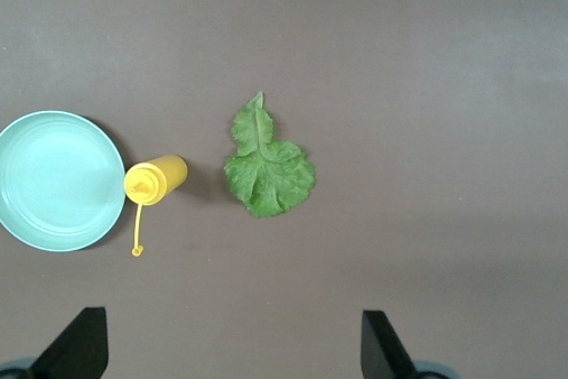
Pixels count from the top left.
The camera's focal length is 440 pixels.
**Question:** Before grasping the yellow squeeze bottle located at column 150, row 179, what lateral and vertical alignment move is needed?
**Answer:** Correction is 11 cm left and 1 cm up.

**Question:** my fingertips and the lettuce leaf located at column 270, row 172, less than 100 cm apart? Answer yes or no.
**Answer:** Yes.

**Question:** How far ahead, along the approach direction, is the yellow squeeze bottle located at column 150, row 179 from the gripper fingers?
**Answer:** 31 cm ahead.

